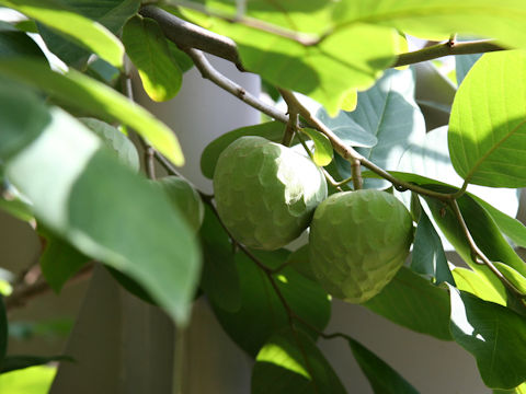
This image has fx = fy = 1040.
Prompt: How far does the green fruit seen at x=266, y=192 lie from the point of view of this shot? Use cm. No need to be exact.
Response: 72cm

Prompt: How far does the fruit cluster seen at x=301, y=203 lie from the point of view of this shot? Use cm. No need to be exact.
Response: 73cm

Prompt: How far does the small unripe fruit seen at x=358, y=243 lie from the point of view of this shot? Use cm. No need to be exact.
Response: 71cm

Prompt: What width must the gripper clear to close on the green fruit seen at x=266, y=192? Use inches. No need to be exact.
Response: 3in

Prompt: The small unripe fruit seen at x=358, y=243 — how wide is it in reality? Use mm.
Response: 79mm

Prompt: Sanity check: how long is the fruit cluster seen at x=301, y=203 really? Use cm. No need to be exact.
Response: 15cm

